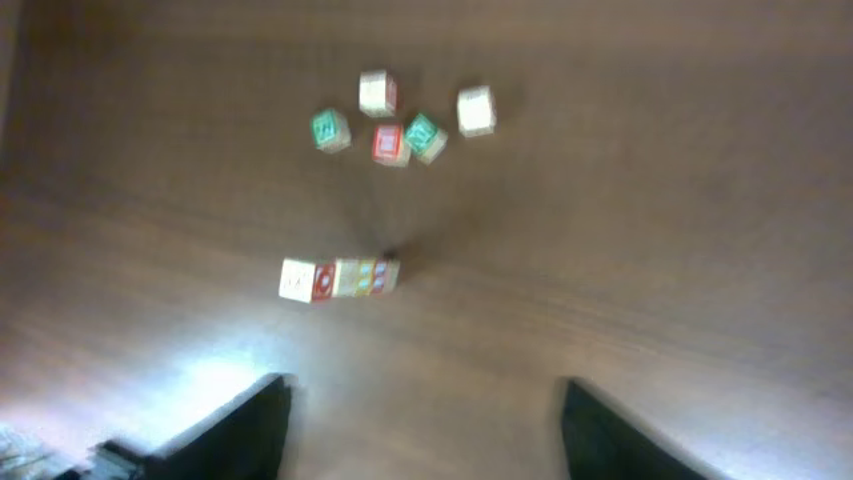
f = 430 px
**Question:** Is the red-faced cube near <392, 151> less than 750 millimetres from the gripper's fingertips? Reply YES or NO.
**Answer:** YES

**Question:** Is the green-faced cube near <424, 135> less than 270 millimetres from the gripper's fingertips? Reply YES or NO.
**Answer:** NO

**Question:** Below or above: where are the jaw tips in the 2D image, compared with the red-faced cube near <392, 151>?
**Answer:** below

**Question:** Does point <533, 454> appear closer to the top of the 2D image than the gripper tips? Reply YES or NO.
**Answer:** NO

